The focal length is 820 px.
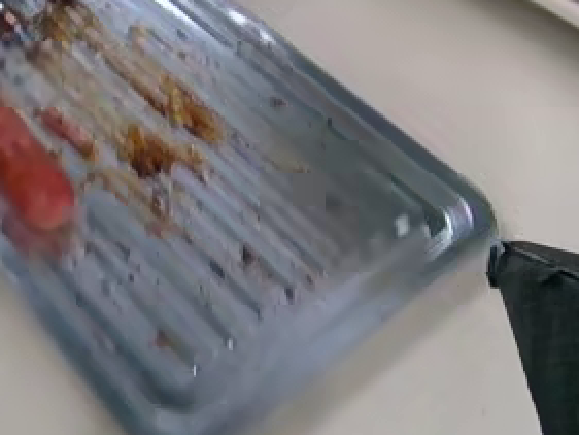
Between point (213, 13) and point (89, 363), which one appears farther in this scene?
point (213, 13)

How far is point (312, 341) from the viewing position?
0.797 ft

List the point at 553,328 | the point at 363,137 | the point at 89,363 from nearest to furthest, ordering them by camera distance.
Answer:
the point at 553,328 → the point at 89,363 → the point at 363,137

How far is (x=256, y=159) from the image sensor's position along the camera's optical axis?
0.955 feet

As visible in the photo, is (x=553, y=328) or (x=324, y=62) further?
(x=324, y=62)

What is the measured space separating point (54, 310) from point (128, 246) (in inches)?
1.37

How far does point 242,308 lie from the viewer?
0.807 feet

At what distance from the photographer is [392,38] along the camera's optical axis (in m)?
0.374

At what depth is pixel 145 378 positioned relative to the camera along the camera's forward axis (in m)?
0.220

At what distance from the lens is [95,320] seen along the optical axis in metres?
0.230

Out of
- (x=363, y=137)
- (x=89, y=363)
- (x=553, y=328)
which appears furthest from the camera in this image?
(x=363, y=137)

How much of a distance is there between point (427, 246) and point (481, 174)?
51mm

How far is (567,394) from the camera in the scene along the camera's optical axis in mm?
91

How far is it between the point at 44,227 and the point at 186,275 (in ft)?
0.156

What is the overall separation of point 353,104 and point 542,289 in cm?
23.0

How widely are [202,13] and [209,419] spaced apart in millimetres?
193

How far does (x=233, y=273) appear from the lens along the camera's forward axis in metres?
0.252

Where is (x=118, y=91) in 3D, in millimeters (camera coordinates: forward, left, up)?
(306, 66, 48)

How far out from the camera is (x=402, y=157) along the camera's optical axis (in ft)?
0.995

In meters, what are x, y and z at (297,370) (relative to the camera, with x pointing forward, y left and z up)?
(0.235, -0.002, -0.043)

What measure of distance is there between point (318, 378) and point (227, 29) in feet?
0.547

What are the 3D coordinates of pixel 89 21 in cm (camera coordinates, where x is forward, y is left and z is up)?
(33.3, 8.4, 8.2)

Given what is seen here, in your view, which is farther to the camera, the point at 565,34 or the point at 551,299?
the point at 565,34
